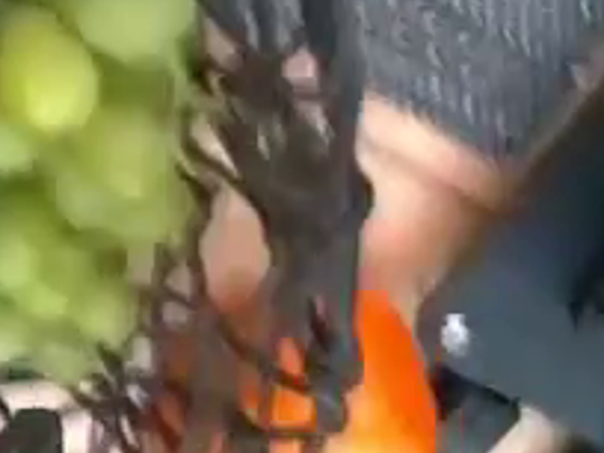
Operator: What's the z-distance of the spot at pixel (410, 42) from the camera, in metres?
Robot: 0.248 metres, roughly.
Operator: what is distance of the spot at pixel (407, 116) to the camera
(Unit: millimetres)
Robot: Estimated at 258 millimetres.
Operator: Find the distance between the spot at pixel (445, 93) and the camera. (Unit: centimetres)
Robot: Somewhere near 25.5 centimetres.
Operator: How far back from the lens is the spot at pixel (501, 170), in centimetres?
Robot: The spot at pixel (501, 170) sits about 26.6 centimetres away.
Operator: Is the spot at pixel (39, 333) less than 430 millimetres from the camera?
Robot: yes
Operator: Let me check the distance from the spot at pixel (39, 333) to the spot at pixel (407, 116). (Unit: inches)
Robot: 4.5 inches
